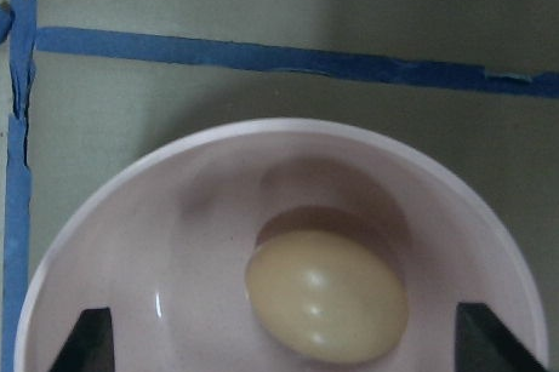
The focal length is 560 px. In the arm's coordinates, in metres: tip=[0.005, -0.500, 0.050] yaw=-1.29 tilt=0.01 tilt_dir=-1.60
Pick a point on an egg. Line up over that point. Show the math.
Egg: at (325, 296)
Going straight down, the gripper lands at: (271, 272)
Error right in the picture ≈ 0.018 m
Error up in the picture ≈ -0.006 m
Picture right, in the arm's axes = (cos(yaw), sin(yaw)) = (cos(-1.29), sin(-1.29)) = (0.277, -0.961)
Picture up, in the arm's axes = (-sin(yaw), cos(yaw)) = (0.961, 0.277)
Move = error right * picture right + error up * picture up = 0.018 * (0.277, -0.961) + (-0.006) * (0.961, 0.277) = (-0.001, -0.019) m
Goal = tip + move = (0.005, -0.500) + (-0.001, -0.019) = (0.004, -0.519) m
Distance to move = sqrt((-0.001)^2 + (-0.019)^2) = 0.019 m
Lined up before moving (within 0.02 m)? 0.019 < 0.02, so yes
